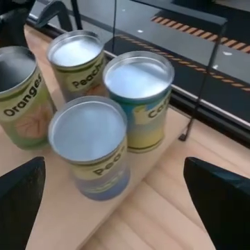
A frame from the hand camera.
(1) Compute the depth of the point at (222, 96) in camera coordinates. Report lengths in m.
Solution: 1.519
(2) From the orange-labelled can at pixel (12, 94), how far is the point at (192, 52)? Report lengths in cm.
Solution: 180.4
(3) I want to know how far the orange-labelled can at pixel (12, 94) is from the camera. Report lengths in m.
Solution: 0.194
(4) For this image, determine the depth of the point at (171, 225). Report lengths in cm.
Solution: 27.4
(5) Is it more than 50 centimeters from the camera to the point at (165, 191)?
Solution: No
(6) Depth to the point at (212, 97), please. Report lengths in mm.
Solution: 1524
